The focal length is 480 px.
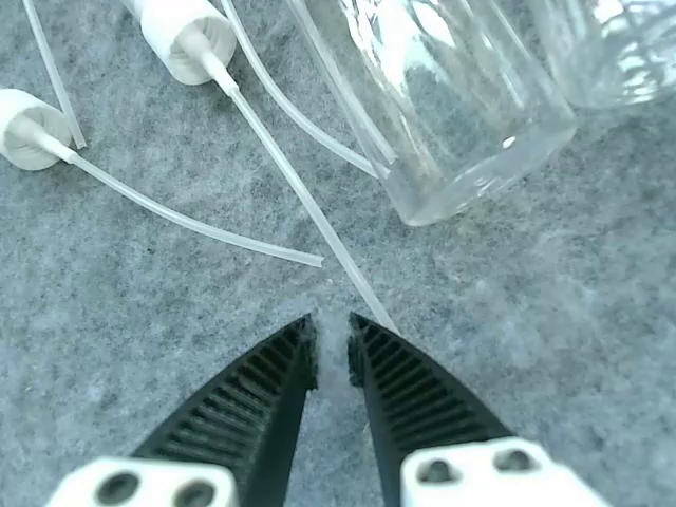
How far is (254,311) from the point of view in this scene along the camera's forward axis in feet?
0.472

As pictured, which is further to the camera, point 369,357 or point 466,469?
point 369,357

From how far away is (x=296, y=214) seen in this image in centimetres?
14.1

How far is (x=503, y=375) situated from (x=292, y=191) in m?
0.077

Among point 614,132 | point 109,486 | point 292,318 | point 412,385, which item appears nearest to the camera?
point 109,486

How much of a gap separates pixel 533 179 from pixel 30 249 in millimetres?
163

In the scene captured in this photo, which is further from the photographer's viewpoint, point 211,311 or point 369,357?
point 211,311

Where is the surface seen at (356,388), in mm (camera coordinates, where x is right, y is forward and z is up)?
(6, 135, -38)

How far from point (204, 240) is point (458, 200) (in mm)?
77

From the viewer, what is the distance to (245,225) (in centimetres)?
14.5

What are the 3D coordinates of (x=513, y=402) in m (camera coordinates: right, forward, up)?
(0.046, 0.124, -0.039)

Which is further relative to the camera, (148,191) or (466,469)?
(148,191)

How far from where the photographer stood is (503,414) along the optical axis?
0.125 m

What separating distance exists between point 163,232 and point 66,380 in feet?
0.202

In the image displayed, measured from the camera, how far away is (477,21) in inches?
4.98

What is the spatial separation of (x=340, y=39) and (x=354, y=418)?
10.8cm

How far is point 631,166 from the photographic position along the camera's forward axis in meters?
0.118

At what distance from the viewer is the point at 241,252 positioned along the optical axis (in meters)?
0.145

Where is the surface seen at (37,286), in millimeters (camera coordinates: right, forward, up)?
(-103, 165, -12)

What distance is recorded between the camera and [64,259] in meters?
0.162

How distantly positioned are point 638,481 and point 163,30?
0.168m

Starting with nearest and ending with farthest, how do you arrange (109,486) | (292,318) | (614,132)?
(109,486) < (614,132) < (292,318)

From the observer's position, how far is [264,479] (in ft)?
0.273
